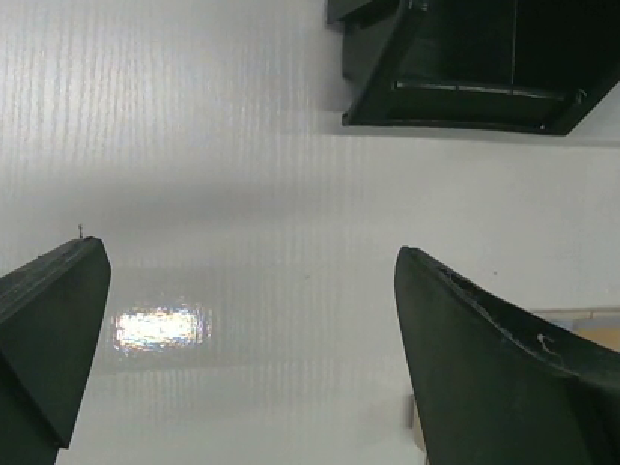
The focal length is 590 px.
Looking through the camera, pixel x=109, y=411 is about 26 cm away.
The real-world distance between pixel x=109, y=411 and pixel x=465, y=395 is approximately 21 cm.
The depth of pixel x=36, y=282 is 11 cm.
